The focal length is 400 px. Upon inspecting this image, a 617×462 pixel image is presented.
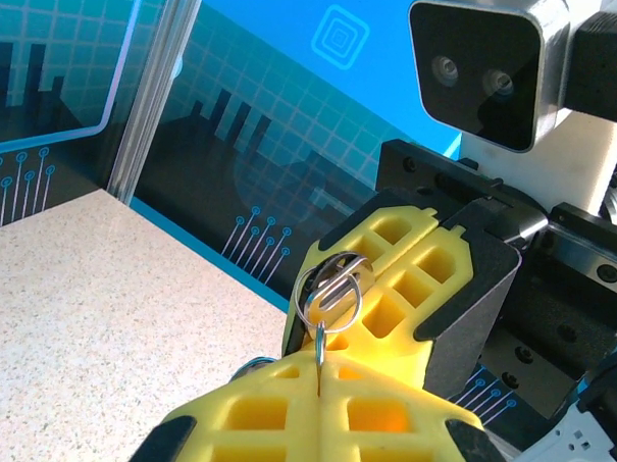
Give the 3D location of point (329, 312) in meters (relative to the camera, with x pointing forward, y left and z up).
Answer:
(0.107, -0.006, -0.022)

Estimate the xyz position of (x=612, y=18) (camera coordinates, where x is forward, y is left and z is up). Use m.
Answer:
(0.090, -0.070, 0.049)

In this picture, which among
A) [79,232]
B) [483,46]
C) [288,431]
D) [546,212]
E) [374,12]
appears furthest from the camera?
[79,232]

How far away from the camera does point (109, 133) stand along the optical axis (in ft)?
2.360

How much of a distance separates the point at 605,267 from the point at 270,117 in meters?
0.633

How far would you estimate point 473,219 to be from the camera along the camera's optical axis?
122 mm

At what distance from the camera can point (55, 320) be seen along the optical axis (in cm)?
54.6

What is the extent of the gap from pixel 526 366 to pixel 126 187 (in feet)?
2.713

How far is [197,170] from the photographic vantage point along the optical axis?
78.2cm

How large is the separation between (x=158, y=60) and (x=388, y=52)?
15.48 inches

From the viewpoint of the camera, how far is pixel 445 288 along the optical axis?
0.363ft

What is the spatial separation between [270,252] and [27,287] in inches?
15.94

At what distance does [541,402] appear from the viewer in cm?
13.8

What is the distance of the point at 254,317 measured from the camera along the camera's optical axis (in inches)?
28.92

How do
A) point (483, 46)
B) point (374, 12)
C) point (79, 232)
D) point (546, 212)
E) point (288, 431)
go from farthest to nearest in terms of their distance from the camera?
point (79, 232) > point (374, 12) > point (546, 212) > point (483, 46) > point (288, 431)

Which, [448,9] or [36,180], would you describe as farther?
[36,180]

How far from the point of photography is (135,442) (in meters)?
0.478

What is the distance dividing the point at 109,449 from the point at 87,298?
0.228 metres

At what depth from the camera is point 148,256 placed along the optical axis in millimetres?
722

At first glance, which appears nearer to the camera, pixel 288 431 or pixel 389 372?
pixel 288 431

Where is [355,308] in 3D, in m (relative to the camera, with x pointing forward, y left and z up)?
(0.110, -0.013, -0.021)

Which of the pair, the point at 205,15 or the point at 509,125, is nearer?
the point at 509,125

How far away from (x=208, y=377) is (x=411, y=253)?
54.9cm
